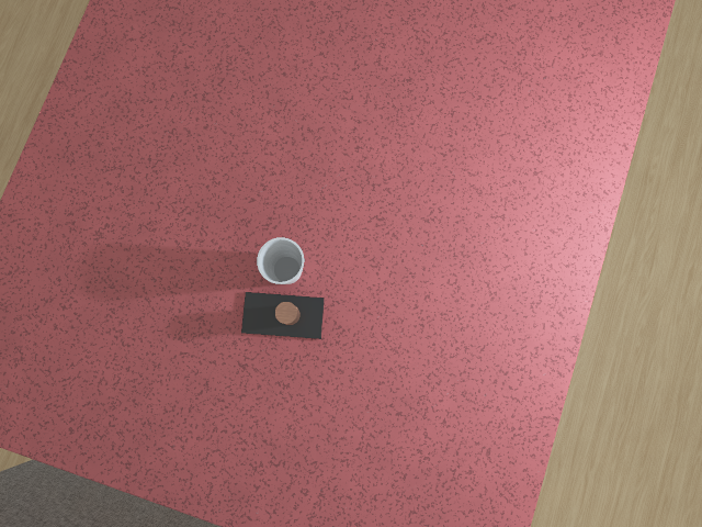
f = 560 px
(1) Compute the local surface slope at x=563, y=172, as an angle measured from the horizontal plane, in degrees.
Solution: 0 degrees
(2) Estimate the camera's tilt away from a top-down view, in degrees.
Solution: 8 degrees
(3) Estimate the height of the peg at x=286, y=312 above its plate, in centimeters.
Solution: 5.9 cm
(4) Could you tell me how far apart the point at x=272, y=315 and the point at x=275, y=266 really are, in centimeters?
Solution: 7.9 cm
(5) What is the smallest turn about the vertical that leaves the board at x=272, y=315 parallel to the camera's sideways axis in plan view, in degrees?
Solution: 4 degrees
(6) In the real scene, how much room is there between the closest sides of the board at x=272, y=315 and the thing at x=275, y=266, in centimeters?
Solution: 1.7 cm
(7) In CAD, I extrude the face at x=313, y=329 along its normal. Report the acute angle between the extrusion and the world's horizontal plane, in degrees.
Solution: 90 degrees
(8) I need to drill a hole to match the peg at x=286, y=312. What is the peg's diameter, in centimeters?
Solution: 3.3 cm
